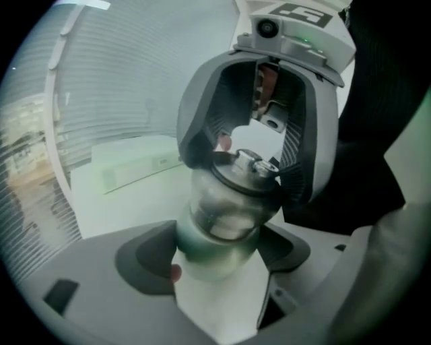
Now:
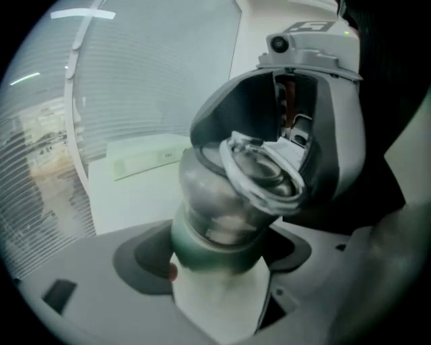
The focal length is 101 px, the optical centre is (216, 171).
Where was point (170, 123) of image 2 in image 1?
[159, 123]
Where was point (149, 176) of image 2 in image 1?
[144, 187]
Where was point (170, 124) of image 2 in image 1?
[158, 124]
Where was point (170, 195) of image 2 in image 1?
[173, 208]
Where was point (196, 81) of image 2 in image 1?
[187, 80]
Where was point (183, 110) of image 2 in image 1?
[172, 110]
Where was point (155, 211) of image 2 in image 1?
hidden
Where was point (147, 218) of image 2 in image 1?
hidden
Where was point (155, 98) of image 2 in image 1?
[143, 96]
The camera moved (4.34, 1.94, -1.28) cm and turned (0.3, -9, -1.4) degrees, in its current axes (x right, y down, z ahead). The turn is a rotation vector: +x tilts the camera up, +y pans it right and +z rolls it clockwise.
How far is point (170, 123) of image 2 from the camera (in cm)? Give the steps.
In image 1: (159, 123)
Lens distortion: too large to triangulate
Depth by eye ~ 53.4 cm
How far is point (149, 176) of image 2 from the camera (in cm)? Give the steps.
In image 1: (144, 187)
Lens distortion: too large to triangulate
Depth by eye ~ 23.7 cm
